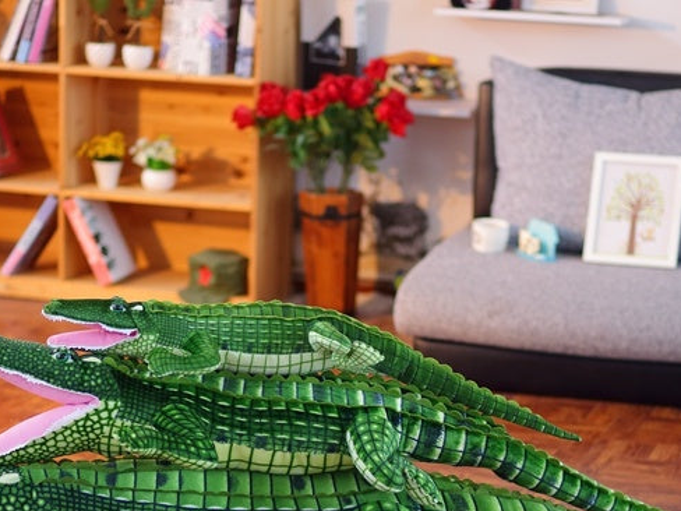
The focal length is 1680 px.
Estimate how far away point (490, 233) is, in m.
5.02
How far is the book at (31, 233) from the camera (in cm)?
555.1
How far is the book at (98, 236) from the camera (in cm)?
548.0
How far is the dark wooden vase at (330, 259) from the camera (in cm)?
532.0
